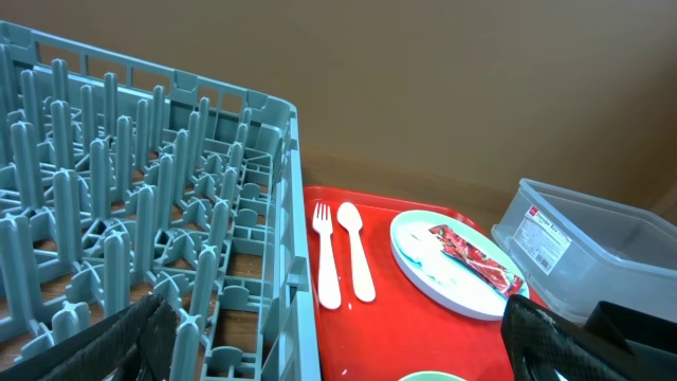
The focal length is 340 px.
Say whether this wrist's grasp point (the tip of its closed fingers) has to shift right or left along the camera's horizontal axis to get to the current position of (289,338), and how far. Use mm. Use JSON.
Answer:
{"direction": "left", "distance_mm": 27}

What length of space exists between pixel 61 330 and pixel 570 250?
48.8 centimetres

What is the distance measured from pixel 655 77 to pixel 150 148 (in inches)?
35.76

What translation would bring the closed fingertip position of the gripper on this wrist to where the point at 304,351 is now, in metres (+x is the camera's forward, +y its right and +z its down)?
(0.068, -0.016, 0.043)

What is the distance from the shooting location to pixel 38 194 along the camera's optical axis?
0.931ft

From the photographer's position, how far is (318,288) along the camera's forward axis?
328 mm

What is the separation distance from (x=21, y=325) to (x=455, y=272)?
406 mm

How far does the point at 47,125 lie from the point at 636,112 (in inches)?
39.39

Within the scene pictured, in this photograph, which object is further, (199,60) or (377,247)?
(199,60)

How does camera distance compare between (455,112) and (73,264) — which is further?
(455,112)

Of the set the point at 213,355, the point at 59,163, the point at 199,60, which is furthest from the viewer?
the point at 199,60

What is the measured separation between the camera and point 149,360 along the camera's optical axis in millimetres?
84

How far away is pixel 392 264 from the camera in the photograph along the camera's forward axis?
406mm

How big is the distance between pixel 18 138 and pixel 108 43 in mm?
307

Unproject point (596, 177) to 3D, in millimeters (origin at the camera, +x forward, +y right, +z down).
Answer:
(786, 595, -33)

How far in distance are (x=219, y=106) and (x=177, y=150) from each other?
0.14 m

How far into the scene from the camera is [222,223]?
0.33 m

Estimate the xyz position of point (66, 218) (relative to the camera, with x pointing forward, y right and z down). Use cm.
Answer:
(24.2, -19.5, 1.9)

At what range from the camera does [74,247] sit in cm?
25.4

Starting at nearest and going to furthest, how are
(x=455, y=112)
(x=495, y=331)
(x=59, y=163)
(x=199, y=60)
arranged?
1. (x=59, y=163)
2. (x=495, y=331)
3. (x=199, y=60)
4. (x=455, y=112)

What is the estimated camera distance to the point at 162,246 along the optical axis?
29.9cm

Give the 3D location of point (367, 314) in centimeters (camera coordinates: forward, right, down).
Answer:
(32.8, 2.7, 11.8)

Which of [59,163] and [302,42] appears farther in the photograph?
[302,42]

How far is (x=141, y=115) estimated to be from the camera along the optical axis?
1.286 ft

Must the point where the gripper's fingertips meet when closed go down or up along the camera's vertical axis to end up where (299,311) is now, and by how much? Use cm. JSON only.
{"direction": "down", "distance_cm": 3.0}

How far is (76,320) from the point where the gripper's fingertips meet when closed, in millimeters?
140

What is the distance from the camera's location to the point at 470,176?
72.6cm
